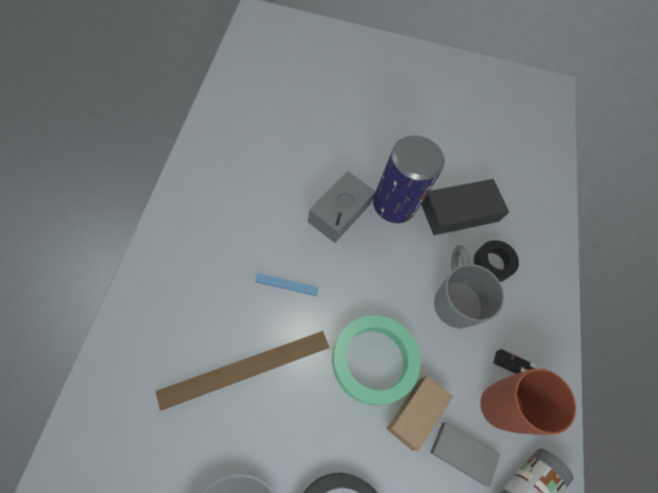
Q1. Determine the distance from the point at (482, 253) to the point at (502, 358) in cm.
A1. 14 cm

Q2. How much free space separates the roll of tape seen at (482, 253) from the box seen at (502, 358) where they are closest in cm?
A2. 10 cm

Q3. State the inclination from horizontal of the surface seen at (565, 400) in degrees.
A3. 90°

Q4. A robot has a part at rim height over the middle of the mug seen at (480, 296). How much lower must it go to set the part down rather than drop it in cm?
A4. 5 cm

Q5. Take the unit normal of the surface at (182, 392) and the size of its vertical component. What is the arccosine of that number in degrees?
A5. 0°

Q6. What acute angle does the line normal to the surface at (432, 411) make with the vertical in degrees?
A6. 0°

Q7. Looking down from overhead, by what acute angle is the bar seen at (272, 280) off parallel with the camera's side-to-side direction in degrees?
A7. 11°

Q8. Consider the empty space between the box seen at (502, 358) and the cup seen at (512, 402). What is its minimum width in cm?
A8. 2 cm

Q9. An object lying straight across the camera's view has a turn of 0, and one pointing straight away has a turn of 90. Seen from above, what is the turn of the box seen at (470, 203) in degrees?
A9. 15°

